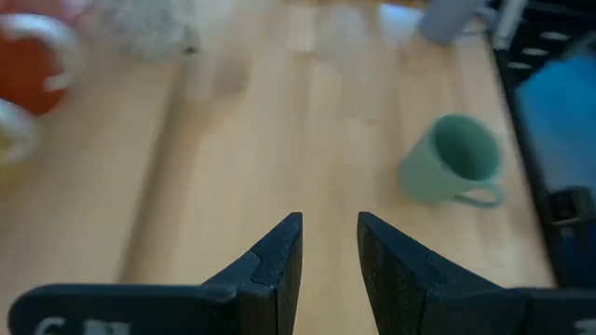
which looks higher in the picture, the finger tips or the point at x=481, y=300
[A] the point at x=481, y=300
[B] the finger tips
B
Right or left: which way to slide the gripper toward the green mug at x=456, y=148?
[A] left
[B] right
B
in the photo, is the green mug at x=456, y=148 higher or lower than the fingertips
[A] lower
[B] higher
B
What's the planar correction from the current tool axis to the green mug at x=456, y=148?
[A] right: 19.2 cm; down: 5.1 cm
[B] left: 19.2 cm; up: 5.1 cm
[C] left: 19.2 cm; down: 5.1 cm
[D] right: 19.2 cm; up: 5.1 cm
A
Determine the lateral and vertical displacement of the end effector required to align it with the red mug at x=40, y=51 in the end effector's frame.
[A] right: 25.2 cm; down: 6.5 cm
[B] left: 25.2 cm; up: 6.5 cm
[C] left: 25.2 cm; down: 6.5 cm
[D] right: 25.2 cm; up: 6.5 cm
B
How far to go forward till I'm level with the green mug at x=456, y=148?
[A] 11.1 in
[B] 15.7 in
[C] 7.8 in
A
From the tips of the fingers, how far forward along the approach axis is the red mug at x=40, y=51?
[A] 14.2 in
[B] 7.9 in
B
